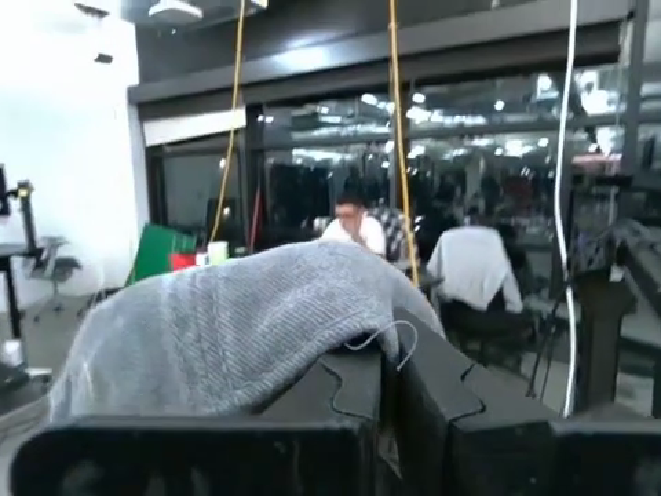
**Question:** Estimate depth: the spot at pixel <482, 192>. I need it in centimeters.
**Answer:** 362.9 cm

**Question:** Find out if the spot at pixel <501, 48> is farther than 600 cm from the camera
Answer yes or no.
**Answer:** no

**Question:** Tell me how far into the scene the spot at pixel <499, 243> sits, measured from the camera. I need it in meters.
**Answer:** 3.366 m

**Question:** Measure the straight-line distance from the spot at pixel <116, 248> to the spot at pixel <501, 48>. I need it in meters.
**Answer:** 4.395 m

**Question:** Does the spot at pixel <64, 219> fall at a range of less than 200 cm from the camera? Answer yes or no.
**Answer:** no

